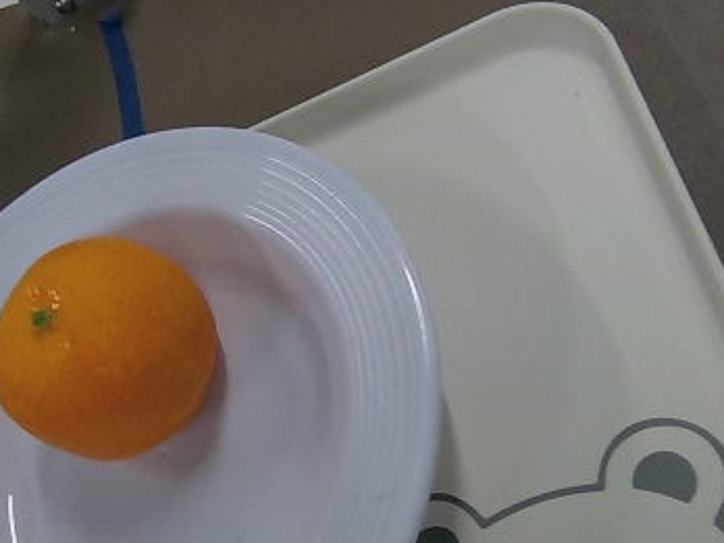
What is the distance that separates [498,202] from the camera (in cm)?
32.2

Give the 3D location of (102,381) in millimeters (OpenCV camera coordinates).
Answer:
(-75, 32, 277)

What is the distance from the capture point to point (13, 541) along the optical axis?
0.323 metres

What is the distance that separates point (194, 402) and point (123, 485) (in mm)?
50

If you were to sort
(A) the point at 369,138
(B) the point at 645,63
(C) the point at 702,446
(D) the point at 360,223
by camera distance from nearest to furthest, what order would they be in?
(C) the point at 702,446
(D) the point at 360,223
(B) the point at 645,63
(A) the point at 369,138

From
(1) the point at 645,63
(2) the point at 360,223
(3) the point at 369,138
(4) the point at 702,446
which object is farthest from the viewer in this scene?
(3) the point at 369,138

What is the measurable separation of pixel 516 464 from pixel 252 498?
0.087 m

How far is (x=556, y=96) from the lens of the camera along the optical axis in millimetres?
330

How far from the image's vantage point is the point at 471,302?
311mm

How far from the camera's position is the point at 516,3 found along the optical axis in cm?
35.4

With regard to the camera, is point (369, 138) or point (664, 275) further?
point (369, 138)

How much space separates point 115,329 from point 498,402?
0.383 ft

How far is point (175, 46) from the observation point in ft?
1.360

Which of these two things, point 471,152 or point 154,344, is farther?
point 471,152

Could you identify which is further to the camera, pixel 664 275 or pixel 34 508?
pixel 34 508

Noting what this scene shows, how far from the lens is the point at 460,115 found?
0.342 m

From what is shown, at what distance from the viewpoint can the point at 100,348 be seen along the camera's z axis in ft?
0.904

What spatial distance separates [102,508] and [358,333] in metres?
0.120

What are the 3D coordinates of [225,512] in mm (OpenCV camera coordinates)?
(-45, 79, 312)

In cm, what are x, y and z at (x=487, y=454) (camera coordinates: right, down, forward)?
(3.8, 5.5, 28.9)

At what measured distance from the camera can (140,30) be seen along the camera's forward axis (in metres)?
0.428

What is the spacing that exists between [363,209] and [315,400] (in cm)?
6.5

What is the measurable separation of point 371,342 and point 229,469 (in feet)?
0.260
